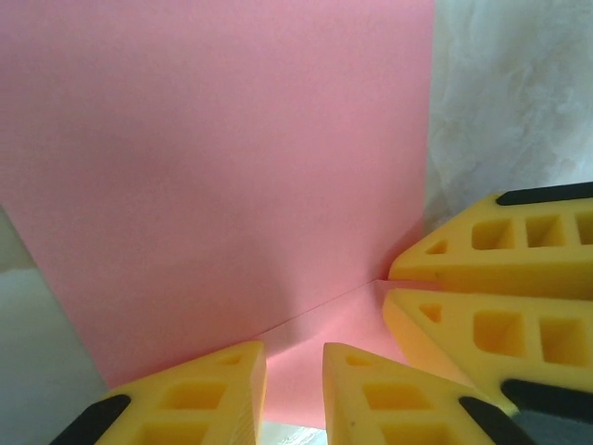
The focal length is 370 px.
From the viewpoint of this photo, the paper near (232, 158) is 2.8 inches away.
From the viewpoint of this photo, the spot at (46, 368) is 2.5 inches away.
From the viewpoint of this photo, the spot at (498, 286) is 3.4 inches away.
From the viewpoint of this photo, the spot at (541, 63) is 5.0 inches away.
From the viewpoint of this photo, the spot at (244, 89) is 2.7 inches away.
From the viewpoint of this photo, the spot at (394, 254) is 4.4 inches away.
